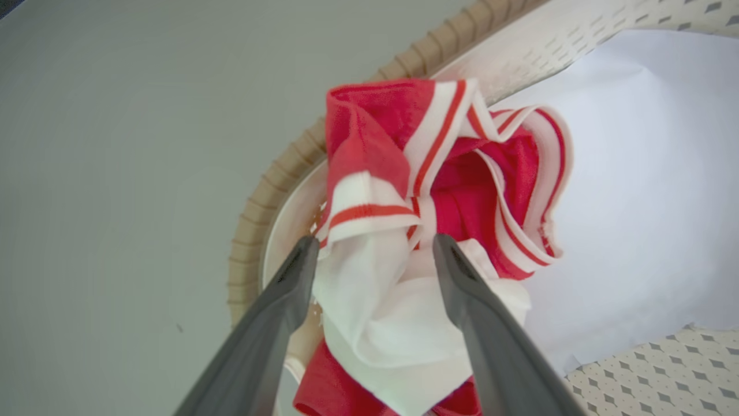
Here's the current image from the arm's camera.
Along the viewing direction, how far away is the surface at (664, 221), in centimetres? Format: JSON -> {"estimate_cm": 18.0}
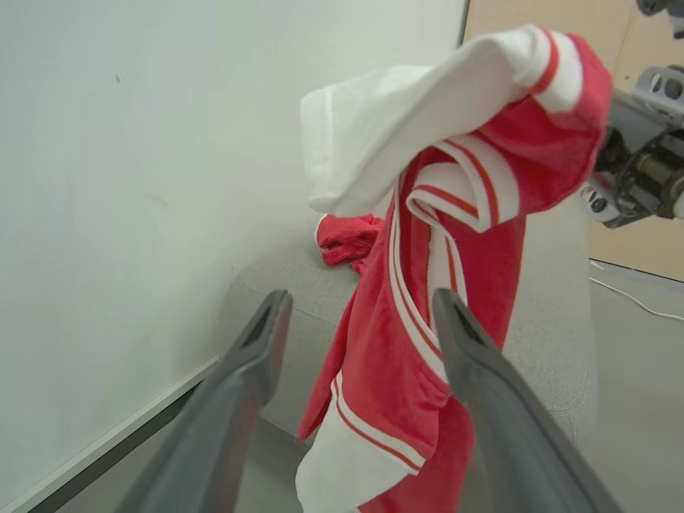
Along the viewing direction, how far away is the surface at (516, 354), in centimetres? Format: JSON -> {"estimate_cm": 42.6}
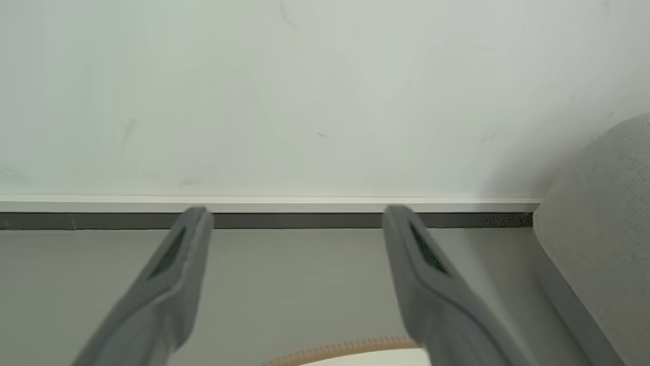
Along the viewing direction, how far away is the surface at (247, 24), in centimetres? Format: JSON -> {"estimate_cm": 53.0}
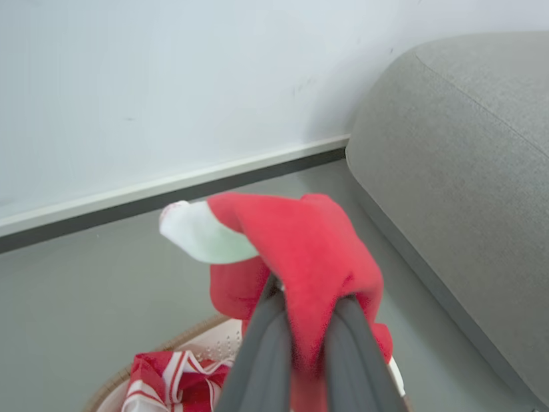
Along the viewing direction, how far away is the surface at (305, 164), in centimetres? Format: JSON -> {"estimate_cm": 75.7}
